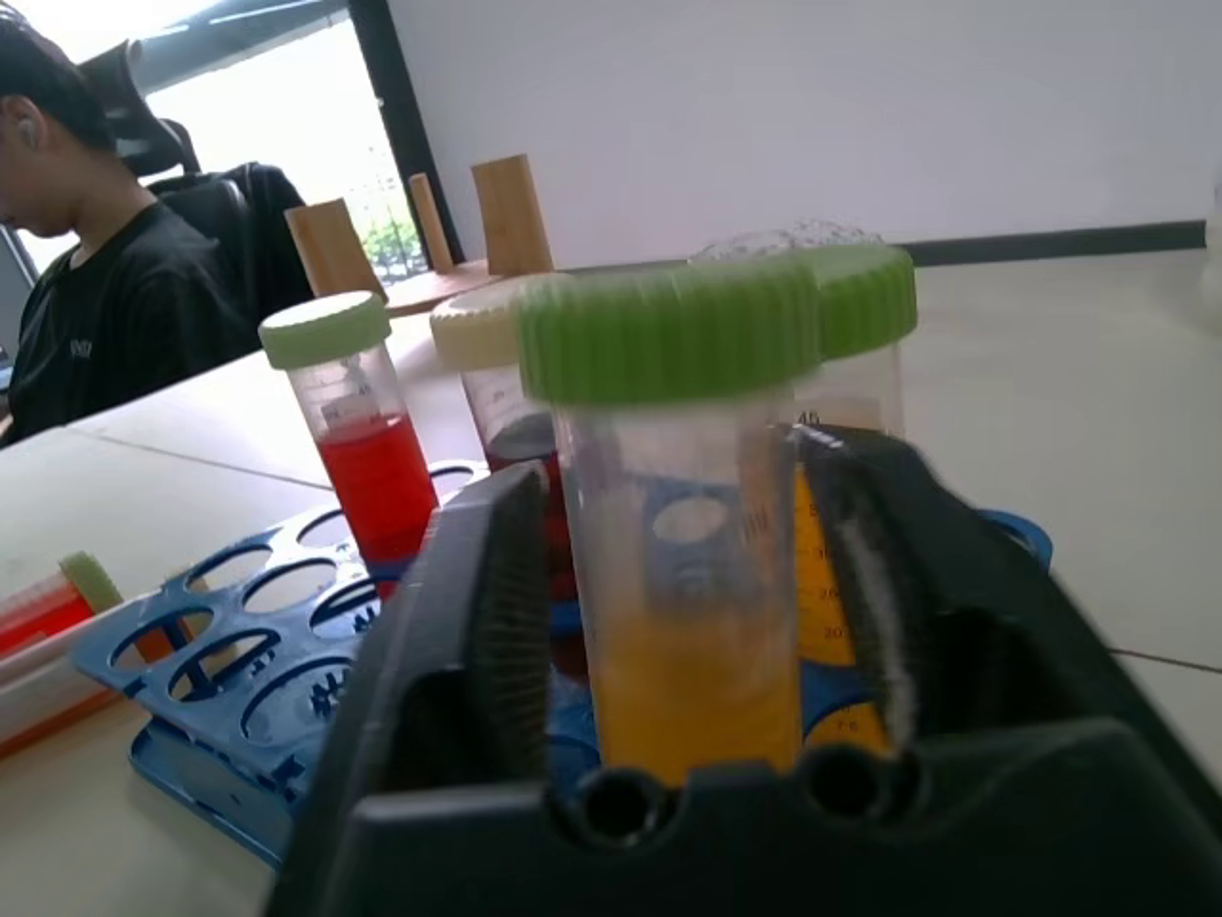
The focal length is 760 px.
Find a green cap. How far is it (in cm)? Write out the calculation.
Pixel: (329, 329)
Endpoints: (264, 345), (386, 315)
Size in the image = sqrt((386 - 264)**2 + (345 - 315)**2) = 126 px
Physical size ~ 3.5 cm
Depth = focal length * physical size / size in the image = 760 * 3.5 / 126 = 21.1 cm
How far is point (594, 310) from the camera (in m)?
0.081
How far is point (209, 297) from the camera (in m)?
0.924
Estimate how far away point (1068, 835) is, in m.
0.048
